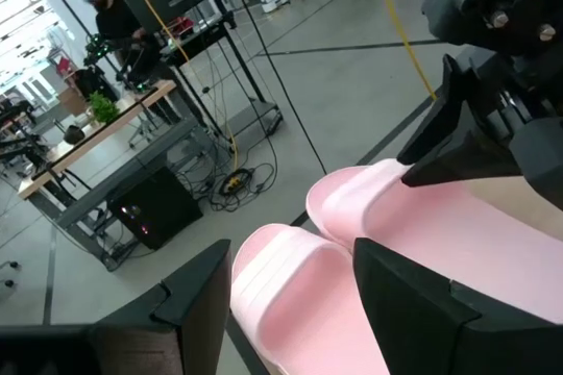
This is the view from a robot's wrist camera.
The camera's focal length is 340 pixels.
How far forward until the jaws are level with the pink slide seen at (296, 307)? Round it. 10 centimeters along the approach axis.
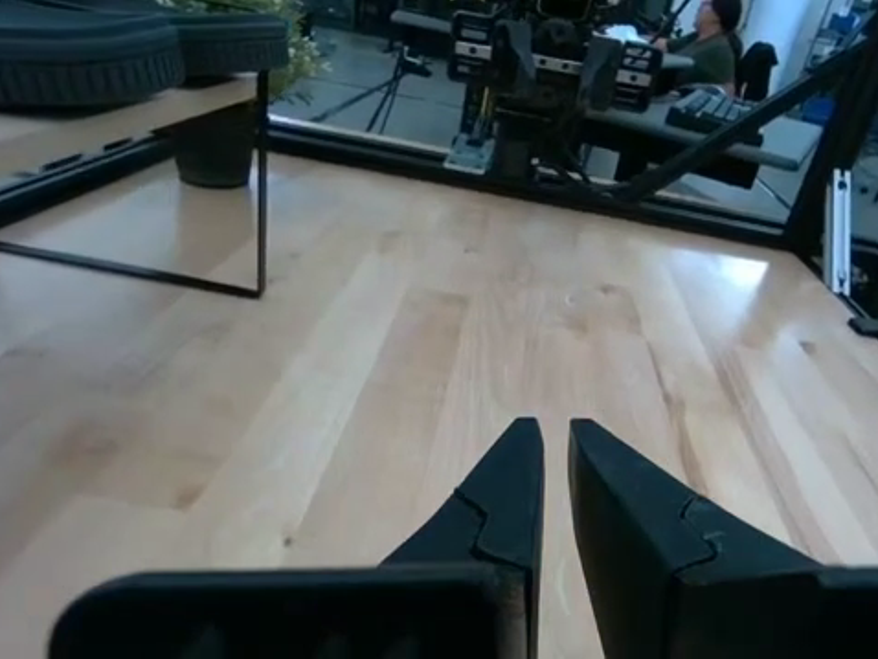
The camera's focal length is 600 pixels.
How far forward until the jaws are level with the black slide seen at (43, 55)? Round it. 13 centimeters along the approach axis.
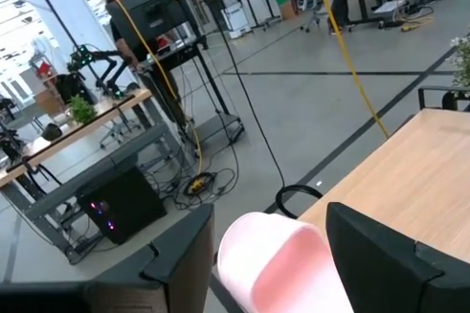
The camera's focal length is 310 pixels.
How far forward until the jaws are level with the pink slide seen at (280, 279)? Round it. 12 centimeters along the approach axis.
